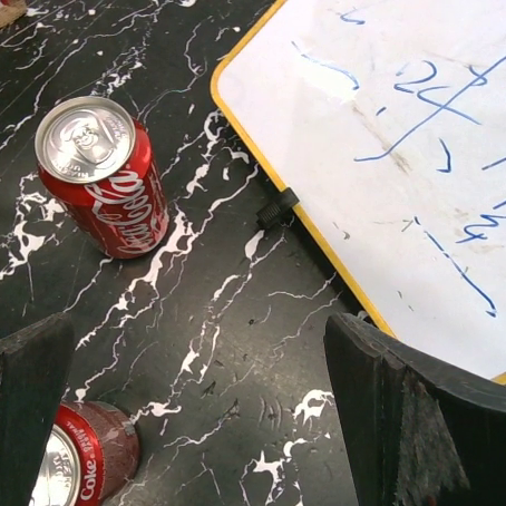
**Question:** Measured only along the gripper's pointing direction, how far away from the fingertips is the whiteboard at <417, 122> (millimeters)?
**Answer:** 166 millimeters

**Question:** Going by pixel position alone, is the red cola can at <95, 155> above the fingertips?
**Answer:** yes

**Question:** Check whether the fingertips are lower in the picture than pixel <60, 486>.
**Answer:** no

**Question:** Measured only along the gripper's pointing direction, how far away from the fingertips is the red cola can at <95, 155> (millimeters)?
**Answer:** 113 millimeters

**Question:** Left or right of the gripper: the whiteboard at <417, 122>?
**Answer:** right

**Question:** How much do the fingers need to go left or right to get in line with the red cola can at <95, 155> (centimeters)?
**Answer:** 5.8 centimeters left

